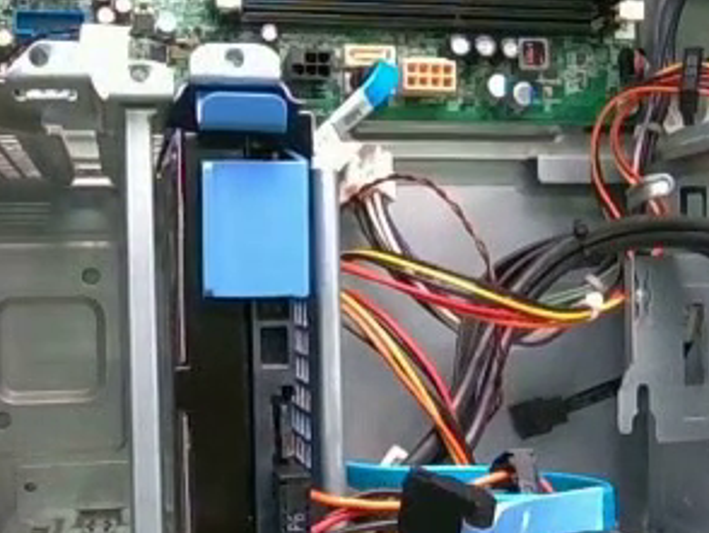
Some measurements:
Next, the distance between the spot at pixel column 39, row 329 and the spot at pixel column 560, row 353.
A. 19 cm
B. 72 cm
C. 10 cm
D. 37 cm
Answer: A. 19 cm
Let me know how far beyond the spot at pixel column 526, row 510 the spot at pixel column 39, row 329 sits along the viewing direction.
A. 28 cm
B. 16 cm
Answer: B. 16 cm
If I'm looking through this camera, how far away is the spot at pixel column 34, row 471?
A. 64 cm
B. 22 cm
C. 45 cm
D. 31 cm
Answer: D. 31 cm
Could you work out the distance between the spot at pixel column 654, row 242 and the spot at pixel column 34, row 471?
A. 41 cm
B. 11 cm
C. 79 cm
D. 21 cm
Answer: D. 21 cm
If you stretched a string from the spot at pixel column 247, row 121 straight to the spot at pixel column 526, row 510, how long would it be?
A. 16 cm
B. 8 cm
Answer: B. 8 cm
